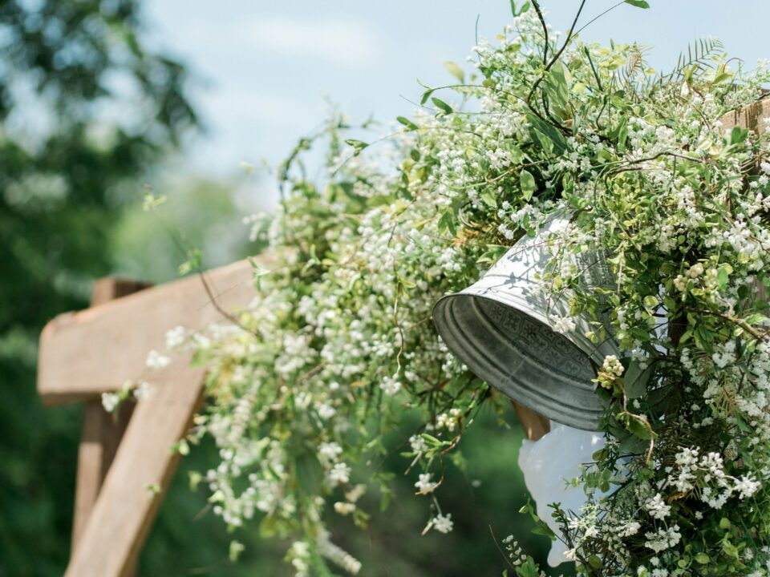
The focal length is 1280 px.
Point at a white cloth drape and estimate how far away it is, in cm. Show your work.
Location: (556, 474)
Edge pixels: (548, 562), (562, 425)
Size in the image = √((562 - 548)² + (562 - 425)²) = 138 px
Real size ≈ 17.2 cm
Depth = focal length · real size / size in the image = 1280 · 17.2 / 138 = 159.5 cm
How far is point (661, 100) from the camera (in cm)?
146.3
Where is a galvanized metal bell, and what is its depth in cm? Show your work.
Location: (528, 334)
Edge pixels: (489, 270), (587, 429)
Size in the image = √((587 - 489)² + (429 - 270)²) = 187 px
Real size ≈ 22.7 cm
Depth = focal length · real size / size in the image = 1280 · 22.7 / 187 = 155.4 cm
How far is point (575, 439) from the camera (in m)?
1.582
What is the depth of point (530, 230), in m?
1.424
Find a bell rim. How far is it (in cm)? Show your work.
Location: (513, 385)
Edge pixels: (431, 311), (597, 428)
Size in the image = √((597 - 431)² + (428 - 311)²) = 203 px
Real size ≈ 24.6 cm
Depth = focal length · real size / size in the image = 1280 · 24.6 / 203 = 155.1 cm
